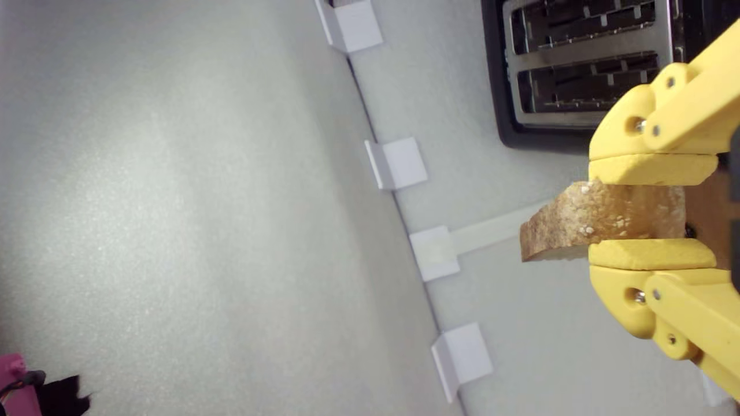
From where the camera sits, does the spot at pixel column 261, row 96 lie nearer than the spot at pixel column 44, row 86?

nope

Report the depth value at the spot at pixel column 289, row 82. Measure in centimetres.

Depth: 54.5 cm.

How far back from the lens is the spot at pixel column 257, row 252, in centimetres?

Roughly 42.8 cm.

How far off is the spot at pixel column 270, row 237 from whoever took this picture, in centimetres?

That's 44.4 cm.

